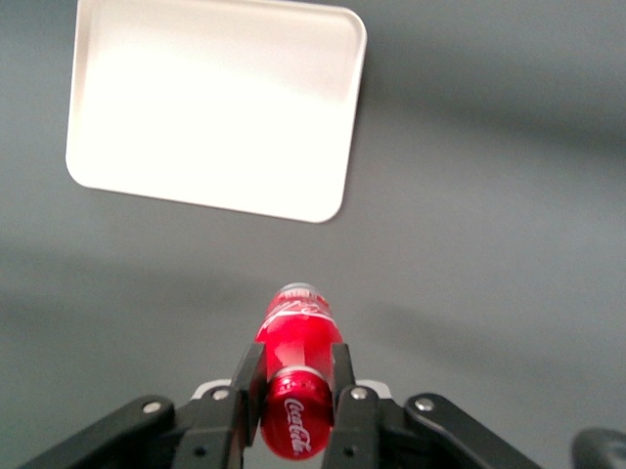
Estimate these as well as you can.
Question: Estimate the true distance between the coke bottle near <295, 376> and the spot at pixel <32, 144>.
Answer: 22.5 in

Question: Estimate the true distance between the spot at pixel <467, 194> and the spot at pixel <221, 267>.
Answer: 13.3 in

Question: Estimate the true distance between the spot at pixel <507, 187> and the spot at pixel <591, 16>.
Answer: 8.9 in

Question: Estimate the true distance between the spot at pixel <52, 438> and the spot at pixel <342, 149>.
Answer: 23.4 in

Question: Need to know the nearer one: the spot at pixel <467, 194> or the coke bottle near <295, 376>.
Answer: The coke bottle near <295, 376>

